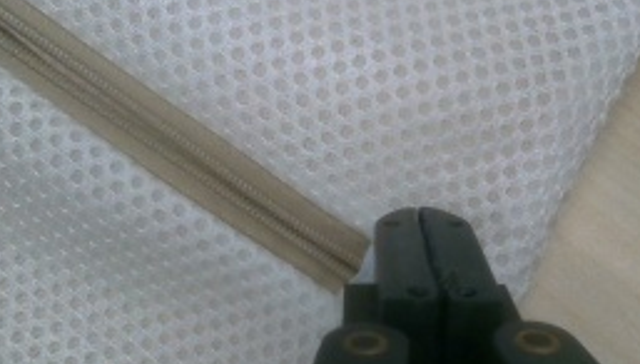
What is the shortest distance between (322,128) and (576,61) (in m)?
0.054

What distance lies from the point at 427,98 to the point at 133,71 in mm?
56

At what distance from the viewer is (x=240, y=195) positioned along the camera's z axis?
9.9 cm

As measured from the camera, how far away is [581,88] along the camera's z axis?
0.101 metres

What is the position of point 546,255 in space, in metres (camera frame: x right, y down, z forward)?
(0.042, 0.013, 0.096)

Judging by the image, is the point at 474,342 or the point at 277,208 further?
the point at 277,208

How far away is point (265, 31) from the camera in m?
0.106

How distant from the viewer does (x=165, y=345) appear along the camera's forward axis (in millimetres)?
96

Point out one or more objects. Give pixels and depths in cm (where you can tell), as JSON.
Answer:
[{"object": "zipper", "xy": [113, 105], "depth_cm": 10.7}, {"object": "mesh", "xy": [402, 46]}]

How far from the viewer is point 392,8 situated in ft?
0.382

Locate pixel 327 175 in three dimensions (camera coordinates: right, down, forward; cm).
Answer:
(0.2, -0.1, 9.9)

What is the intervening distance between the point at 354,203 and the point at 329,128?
0.014 metres

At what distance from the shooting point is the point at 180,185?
0.101 m

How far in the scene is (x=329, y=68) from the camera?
0.334 ft

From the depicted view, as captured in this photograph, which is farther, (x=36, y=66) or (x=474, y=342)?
(x=36, y=66)

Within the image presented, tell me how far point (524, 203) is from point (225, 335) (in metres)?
0.057

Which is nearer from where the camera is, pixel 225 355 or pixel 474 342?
pixel 474 342

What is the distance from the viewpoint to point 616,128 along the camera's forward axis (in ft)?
0.360
